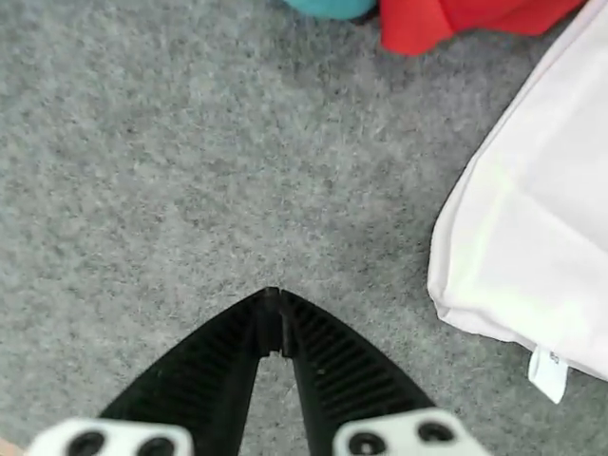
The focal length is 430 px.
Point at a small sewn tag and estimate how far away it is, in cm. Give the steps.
Location: (549, 373)
Edges: (530, 357), (565, 387)
Apparent size = √((565 - 530)² + (387 - 357)²) = 46 px
True size ≈ 1.7 cm
Depth = focal length × true size / apparent size = 430 × 1.7 / 46 = 15.9 cm
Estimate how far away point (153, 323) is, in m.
0.172
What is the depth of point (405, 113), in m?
0.142
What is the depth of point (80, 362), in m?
0.180
